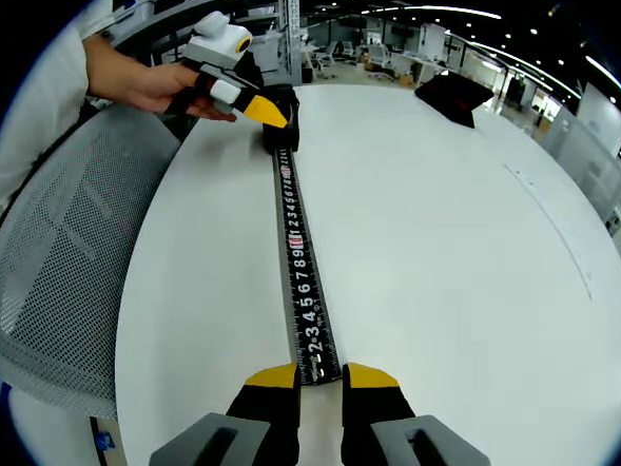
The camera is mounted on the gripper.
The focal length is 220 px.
(1) What depth would a depth sensor at the camera report for the blade located at 299,250?
Solution: around 16.4cm
(2) Estimate the distance that separates the blade located at 299,250 and point 427,257.
Solution: around 10.3cm
(3) What's the distance between point 318,62 and point 502,316?
Solution: around 492.2cm
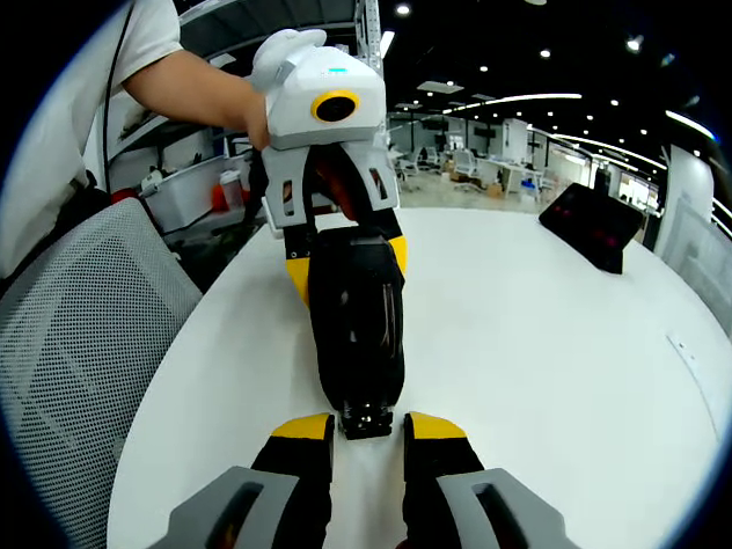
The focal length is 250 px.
(4) What depth would a depth sensor at the camera report for point 562,271?
Solution: around 25.0cm
(5) Estimate the distance that separates point 518,467 and point 405,395.
Solution: around 8.3cm
(6) What's the distance between point 473,377 and point 562,271?
Solution: around 23.2cm
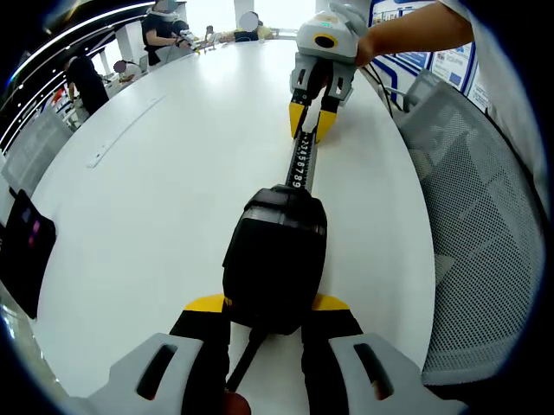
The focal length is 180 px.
(7) What depth would a depth sensor at the camera report for the thin black strap located at 248,352?
Solution: around 10.9cm
(8) Estimate the distance that separates point 395,339 and the thin black strap located at 248,352.
Solution: around 13.3cm
(9) What's the distance between point 302,149 and point 153,154?
Solution: around 22.7cm
